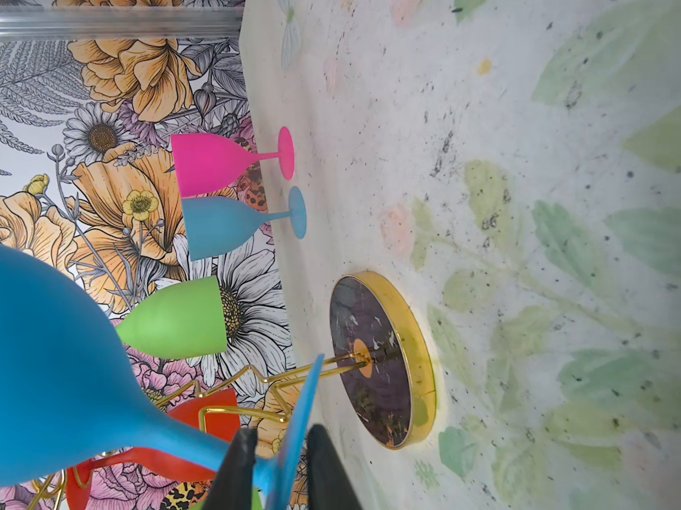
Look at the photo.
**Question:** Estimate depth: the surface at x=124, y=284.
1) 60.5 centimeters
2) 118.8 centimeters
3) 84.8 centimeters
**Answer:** 1) 60.5 centimeters

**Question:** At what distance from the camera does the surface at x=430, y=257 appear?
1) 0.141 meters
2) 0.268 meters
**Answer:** 2) 0.268 meters

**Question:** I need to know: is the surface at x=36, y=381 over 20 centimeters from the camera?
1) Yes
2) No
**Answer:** 2) No

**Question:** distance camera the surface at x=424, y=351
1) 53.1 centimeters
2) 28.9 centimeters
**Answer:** 2) 28.9 centimeters

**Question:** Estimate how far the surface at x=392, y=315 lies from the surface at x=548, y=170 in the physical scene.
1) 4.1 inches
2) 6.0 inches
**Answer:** 2) 6.0 inches

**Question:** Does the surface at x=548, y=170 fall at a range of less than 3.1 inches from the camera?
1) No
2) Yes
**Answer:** 1) No

